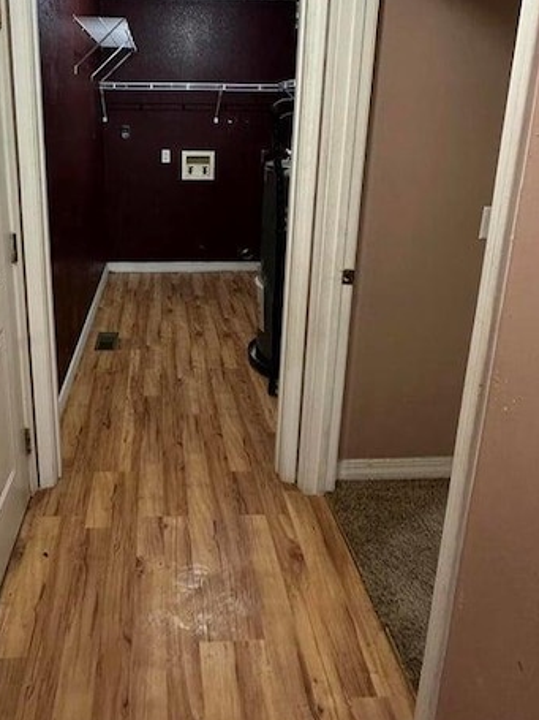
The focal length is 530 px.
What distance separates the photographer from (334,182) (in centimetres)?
177

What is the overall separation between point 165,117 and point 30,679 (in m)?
4.07

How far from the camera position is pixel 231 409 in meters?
2.83

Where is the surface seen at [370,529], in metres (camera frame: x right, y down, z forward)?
(0.33, 0.57, 2.18)

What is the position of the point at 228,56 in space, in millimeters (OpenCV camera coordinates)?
(-354, -2678, 4238)

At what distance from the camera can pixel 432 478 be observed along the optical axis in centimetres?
247

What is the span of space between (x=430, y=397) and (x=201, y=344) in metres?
1.65

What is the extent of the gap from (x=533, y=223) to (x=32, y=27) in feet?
4.91

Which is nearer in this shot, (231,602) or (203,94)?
(231,602)

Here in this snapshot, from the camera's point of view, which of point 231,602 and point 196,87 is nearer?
point 231,602

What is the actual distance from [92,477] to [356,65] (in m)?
1.86

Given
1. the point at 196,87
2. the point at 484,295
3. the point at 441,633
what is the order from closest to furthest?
the point at 484,295 < the point at 441,633 < the point at 196,87

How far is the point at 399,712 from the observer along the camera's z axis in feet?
5.33

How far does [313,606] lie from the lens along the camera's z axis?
6.13ft

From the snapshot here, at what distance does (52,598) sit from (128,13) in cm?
428

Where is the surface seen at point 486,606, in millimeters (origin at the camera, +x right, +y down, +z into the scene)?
(359, 404, 1120)

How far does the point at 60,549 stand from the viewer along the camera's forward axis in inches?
75.4

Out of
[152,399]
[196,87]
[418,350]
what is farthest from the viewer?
[196,87]

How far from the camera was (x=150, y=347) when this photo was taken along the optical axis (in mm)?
3439

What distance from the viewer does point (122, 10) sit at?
3892mm

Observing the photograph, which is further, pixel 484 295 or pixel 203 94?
pixel 203 94

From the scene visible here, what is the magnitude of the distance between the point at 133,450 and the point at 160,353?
1.02m

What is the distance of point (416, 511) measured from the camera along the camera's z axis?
2.29 metres
